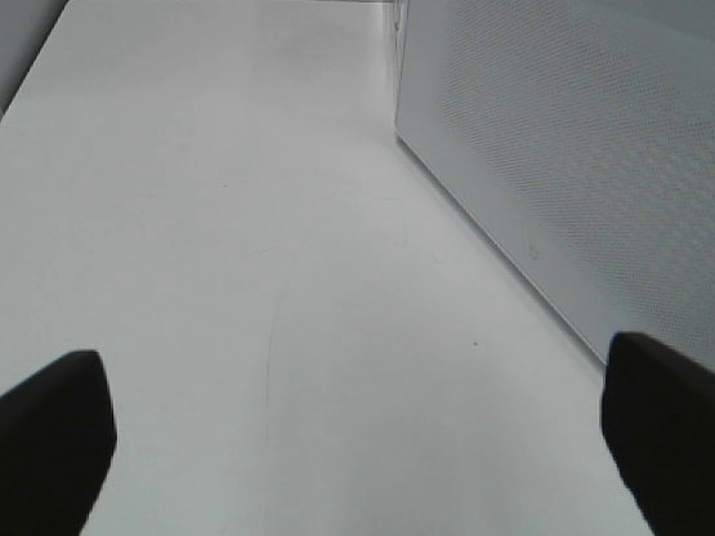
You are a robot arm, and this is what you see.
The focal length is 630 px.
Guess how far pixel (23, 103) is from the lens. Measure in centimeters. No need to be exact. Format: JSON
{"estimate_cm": 58}
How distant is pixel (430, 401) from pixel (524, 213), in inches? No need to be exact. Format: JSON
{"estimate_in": 6}
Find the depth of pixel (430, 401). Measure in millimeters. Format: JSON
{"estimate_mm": 404}
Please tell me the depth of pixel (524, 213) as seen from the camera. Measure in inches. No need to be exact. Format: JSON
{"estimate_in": 17}
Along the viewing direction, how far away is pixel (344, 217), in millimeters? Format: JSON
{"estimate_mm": 504}
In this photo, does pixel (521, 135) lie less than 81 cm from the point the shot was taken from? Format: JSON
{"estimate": true}
